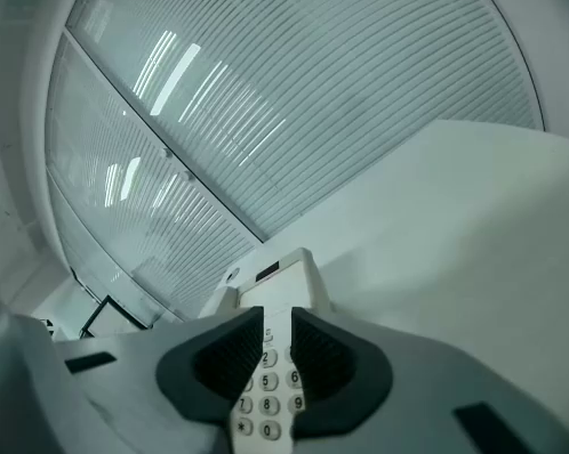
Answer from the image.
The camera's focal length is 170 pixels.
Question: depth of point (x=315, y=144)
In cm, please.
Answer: 42.1 cm

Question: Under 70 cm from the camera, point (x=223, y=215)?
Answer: Yep

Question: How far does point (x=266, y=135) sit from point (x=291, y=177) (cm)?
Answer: 13.7 cm

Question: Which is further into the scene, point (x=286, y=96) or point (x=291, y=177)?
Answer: Point (x=291, y=177)

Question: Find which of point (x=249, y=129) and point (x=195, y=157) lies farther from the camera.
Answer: Point (x=195, y=157)

